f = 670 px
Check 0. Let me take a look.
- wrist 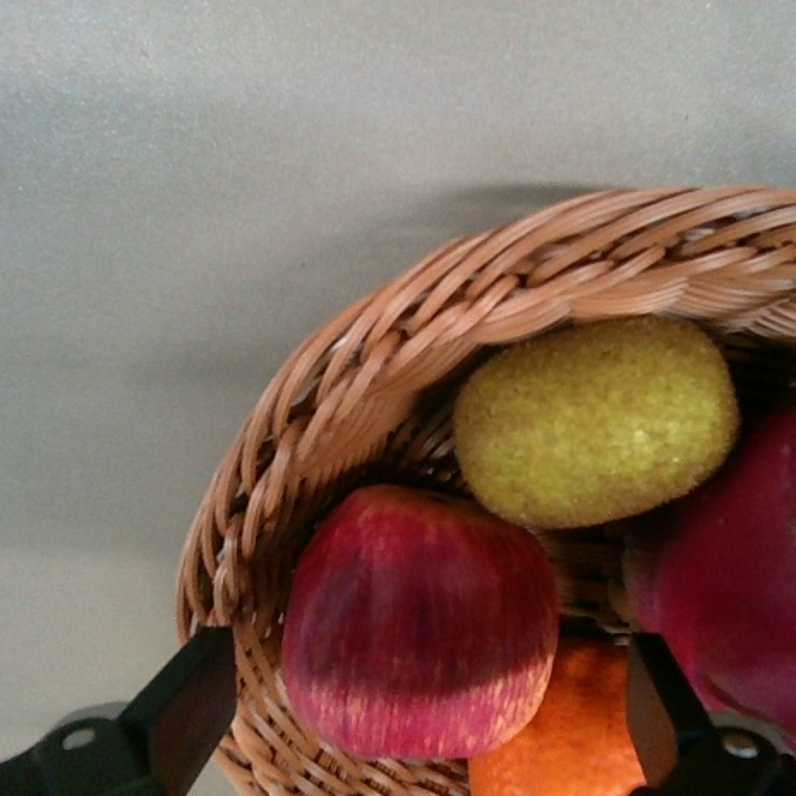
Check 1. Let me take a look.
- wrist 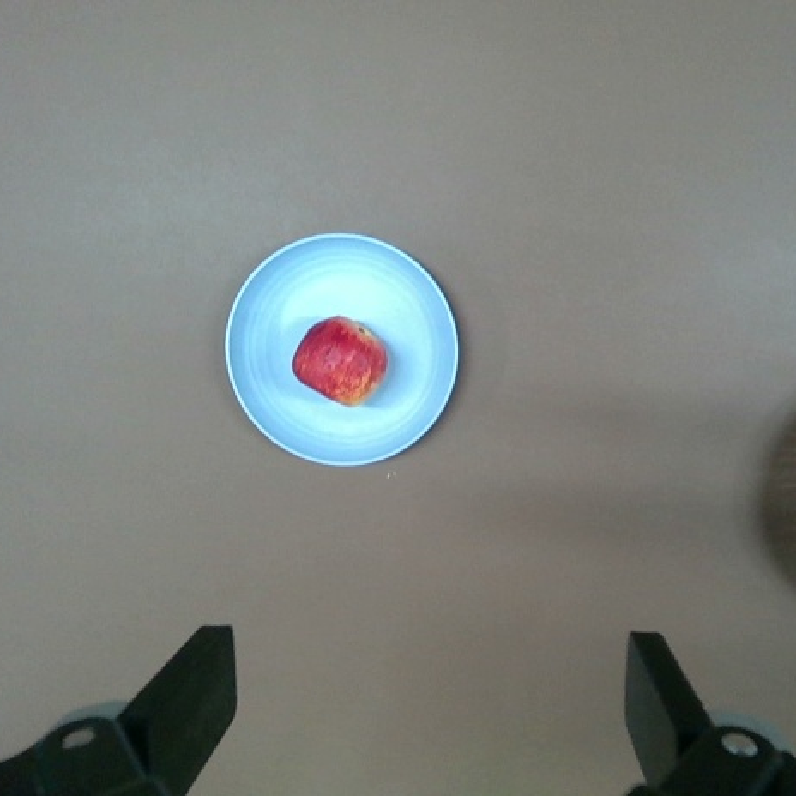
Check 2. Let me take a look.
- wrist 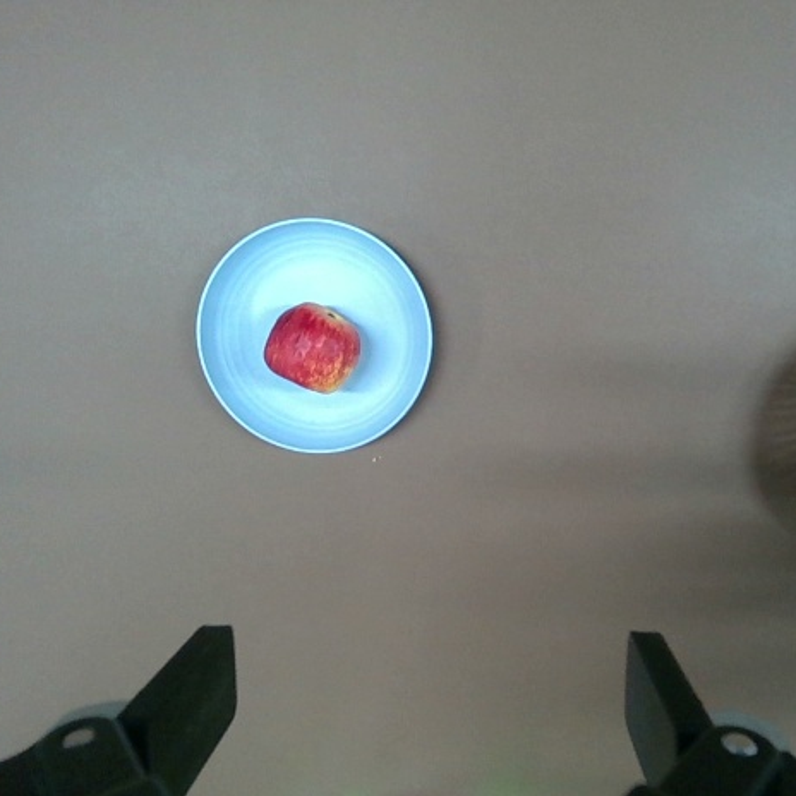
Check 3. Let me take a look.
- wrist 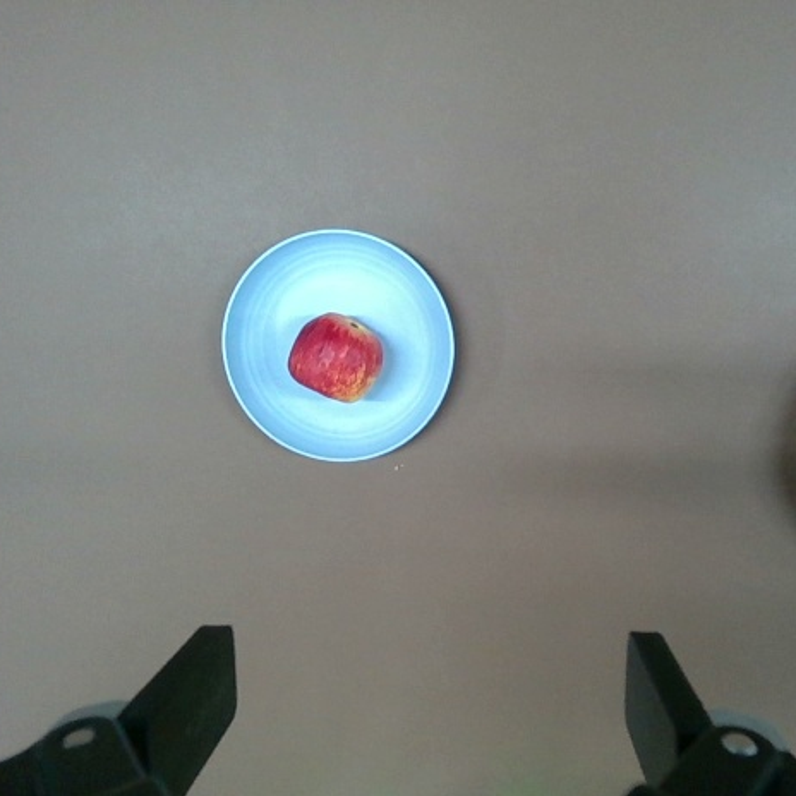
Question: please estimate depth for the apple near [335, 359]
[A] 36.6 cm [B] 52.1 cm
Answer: B

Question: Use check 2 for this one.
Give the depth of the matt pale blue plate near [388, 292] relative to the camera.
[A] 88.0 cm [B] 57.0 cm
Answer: B

